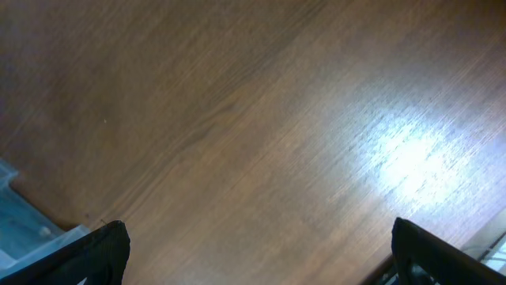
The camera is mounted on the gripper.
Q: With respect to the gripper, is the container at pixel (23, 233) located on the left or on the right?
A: Going by the photo, left.
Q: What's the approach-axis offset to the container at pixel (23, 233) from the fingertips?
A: 160 mm.
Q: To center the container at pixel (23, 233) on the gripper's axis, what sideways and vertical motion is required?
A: You'd move 277 mm to the left and 158 mm down.
